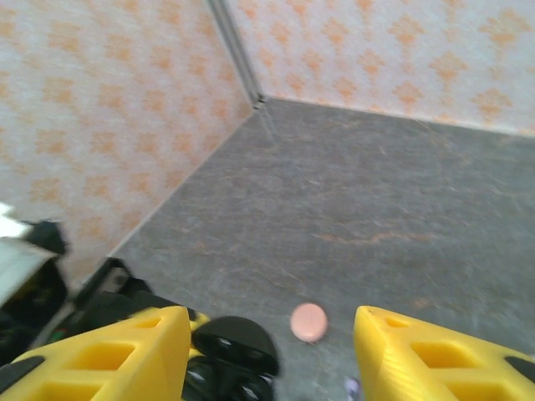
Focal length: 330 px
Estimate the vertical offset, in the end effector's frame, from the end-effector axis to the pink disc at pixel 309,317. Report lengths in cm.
25.8 centimetres down.
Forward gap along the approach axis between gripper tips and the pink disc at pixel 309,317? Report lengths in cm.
Roughly 24.9 centimetres.
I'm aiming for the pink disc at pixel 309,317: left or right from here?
Right.
